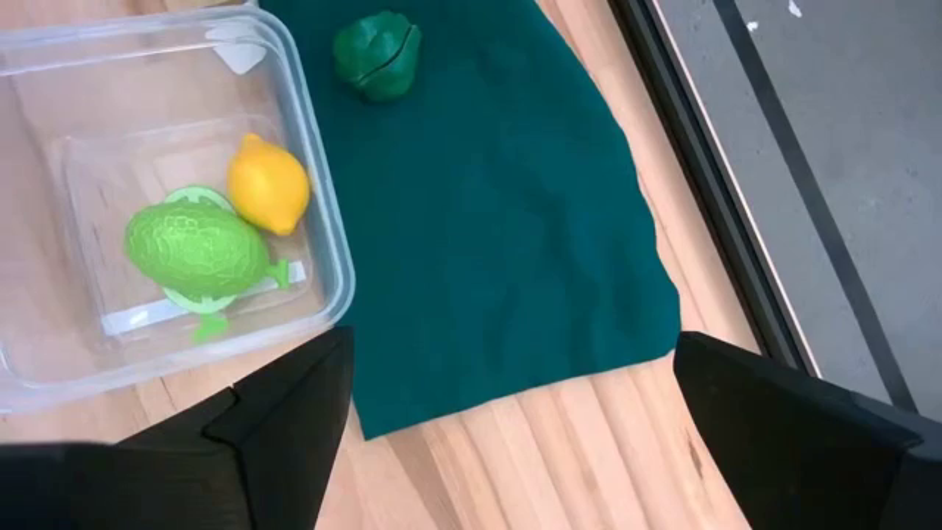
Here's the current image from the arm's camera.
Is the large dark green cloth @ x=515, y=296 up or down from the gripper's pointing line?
down
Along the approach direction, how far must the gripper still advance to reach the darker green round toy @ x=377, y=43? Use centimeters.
21.2
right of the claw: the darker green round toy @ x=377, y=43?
No.
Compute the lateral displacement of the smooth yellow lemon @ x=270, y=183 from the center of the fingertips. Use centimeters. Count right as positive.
-11.7
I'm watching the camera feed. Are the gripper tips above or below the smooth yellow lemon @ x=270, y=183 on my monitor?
Below.
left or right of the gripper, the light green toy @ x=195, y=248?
left
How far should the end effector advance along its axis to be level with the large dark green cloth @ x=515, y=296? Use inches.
7.7
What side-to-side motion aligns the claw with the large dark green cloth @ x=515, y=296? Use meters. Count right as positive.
+0.021
